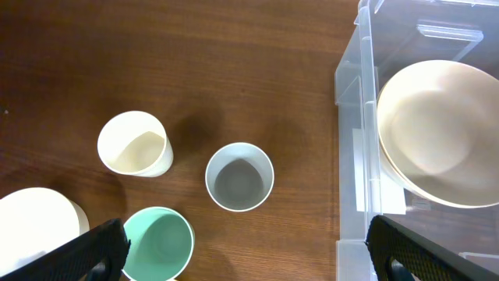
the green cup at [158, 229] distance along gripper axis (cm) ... 17.6
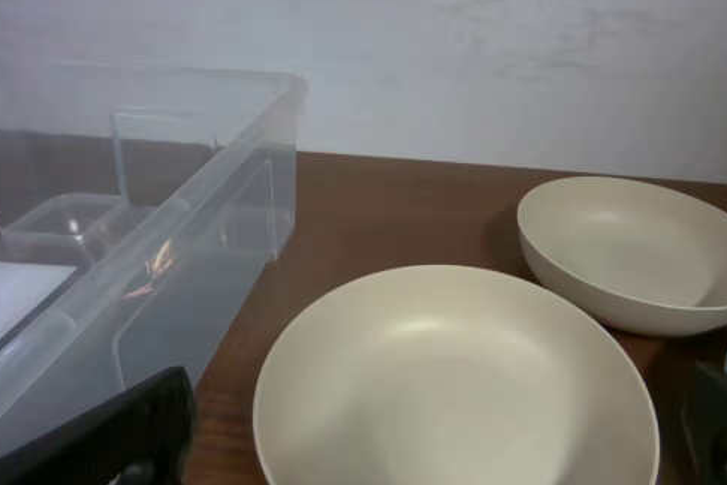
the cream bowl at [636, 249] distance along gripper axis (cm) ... 33.9
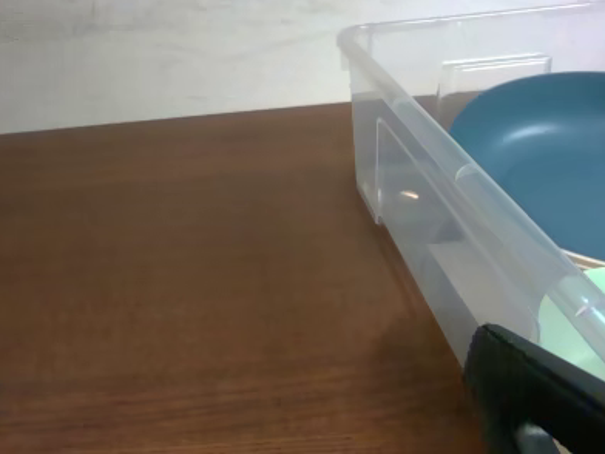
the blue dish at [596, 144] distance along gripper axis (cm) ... 28.8
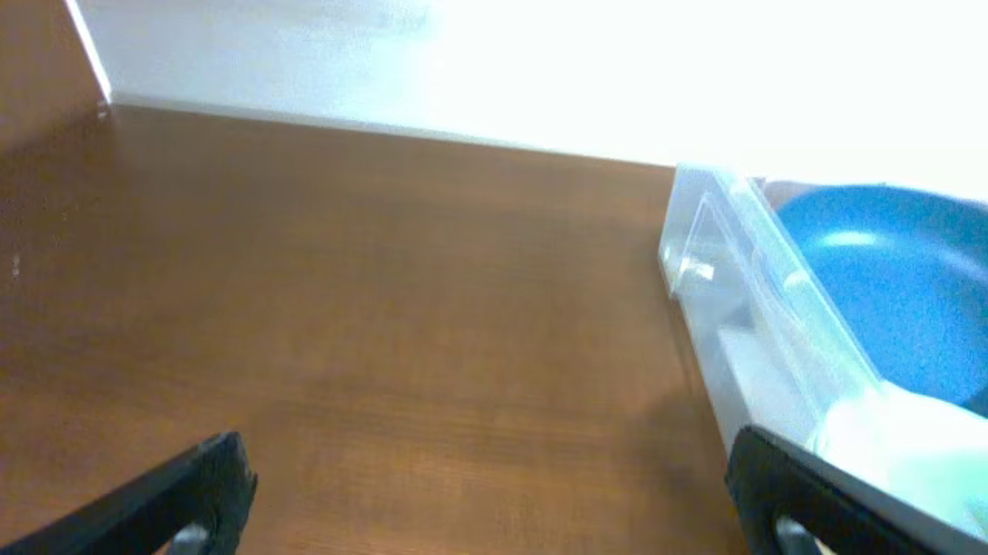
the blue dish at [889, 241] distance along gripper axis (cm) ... 28.9
